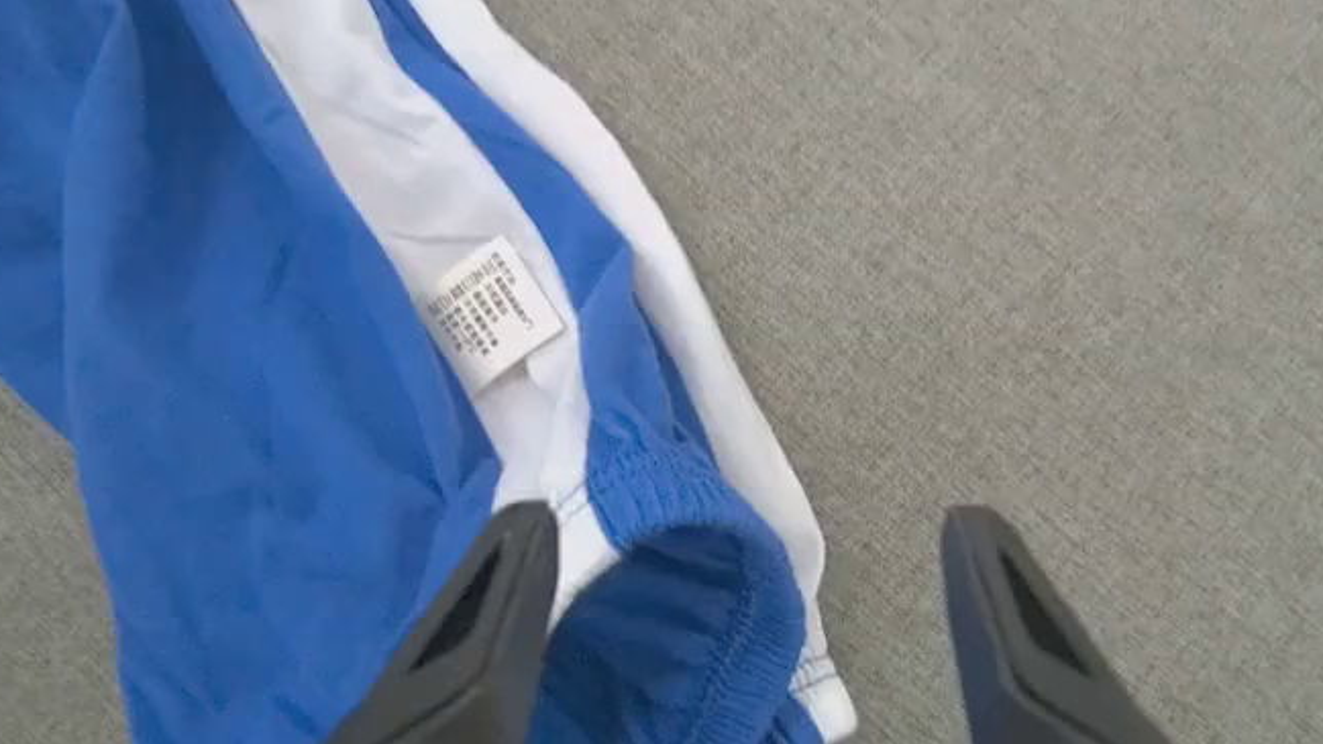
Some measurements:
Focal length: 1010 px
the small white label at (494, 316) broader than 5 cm no
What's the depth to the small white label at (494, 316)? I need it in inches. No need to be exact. About 9 in from the camera.
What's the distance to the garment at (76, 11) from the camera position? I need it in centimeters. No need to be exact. Maybe 22 cm.
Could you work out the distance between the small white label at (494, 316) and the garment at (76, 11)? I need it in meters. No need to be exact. Somewhere around 0.12 m.
